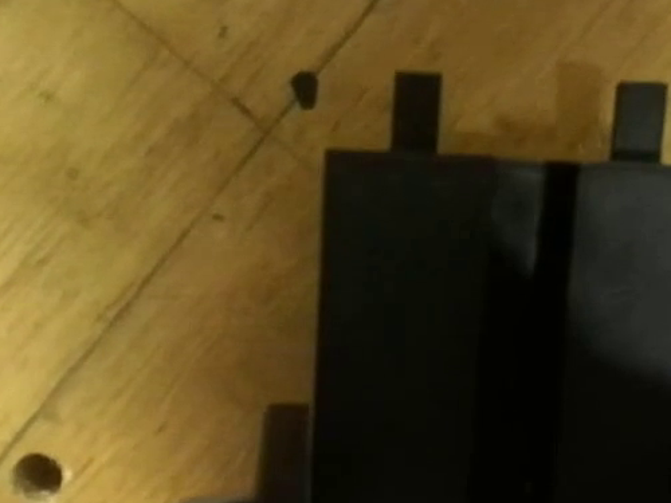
**Give me the direct distance from the surface at (427, 408) to the surface at (400, 357). No need to be exact.**
9 millimetres

**Please tell me the depth of the surface at (483, 236) as seen from the camera. No need to be exact.**
147 millimetres

**Range to the surface at (542, 185)? No need to be exact.**
155 millimetres

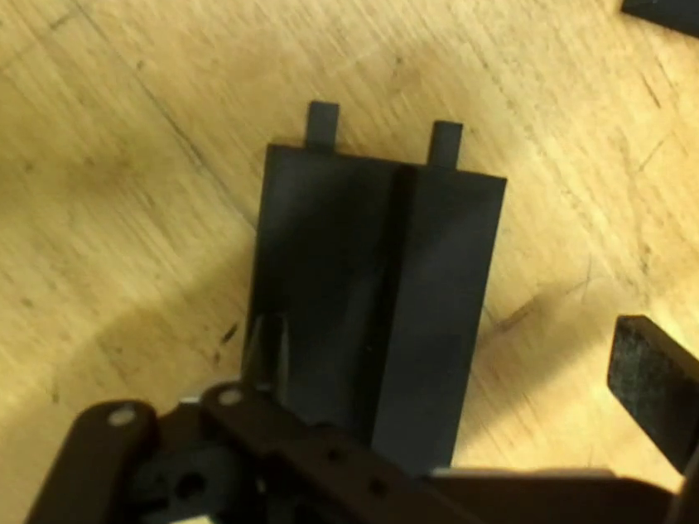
**Give me the direct distance from the surface at (364, 157) to the surface at (614, 193). No need to be exact.**
81 millimetres

**Please tell me the depth of the surface at (387, 189) as seen from the camera. No need to be exact.**
163 millimetres

**Range to the surface at (364, 157)? No need to be exact.**
160 millimetres

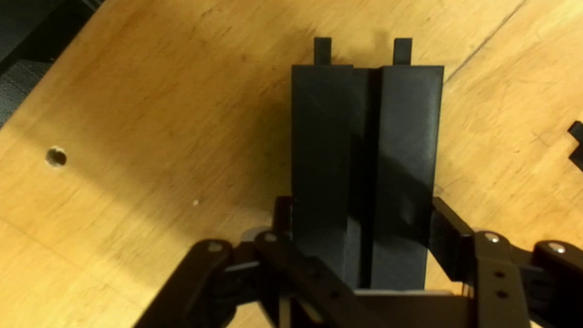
**Give me the direct distance from the surface at (495, 228) to the surface at (30, 183). No need to be exact.**
252 millimetres

**Please tell me the depth of the surface at (30, 183) as seen from the camera. No need to be exact.**
167 millimetres

**Range to the surface at (451, 83)? No need to be exact.**
181 millimetres

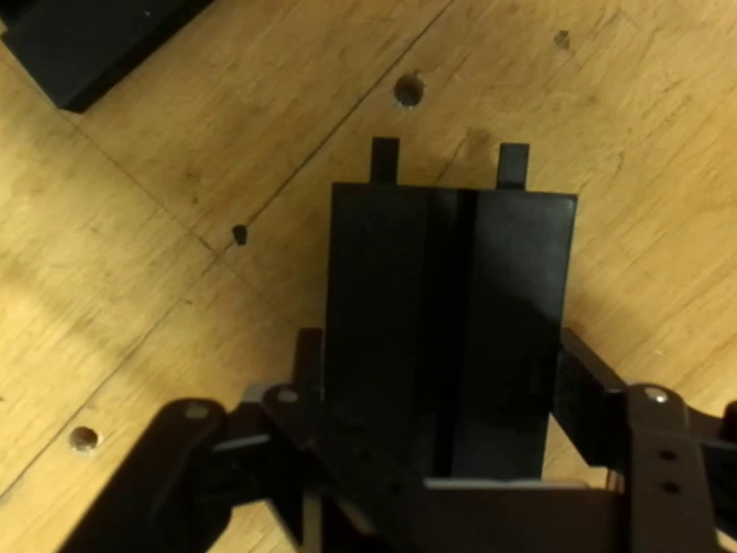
**Give me the direct distance from the surface at (482, 336) to the surface at (235, 388). No need to be exact.**
87 millimetres

**Please tell me the depth of the surface at (599, 114) as seen from the camera. No need to be exact.**
182 millimetres

**Range to the surface at (717, 203)? No need to be exact.**
189 millimetres

